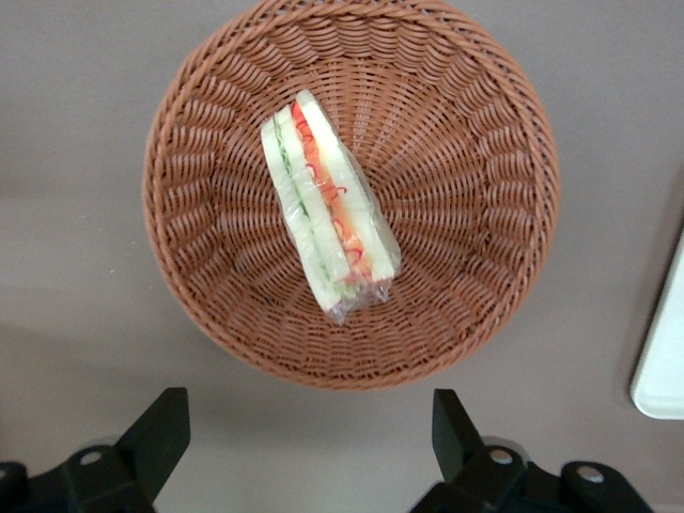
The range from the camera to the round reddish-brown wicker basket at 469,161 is 32 centimeters.
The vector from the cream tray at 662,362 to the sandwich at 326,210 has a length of 37 centimeters.
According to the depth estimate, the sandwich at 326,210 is 25 centimeters from the camera.
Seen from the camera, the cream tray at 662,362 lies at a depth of 39 centimeters.
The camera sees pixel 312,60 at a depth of 29 centimeters.
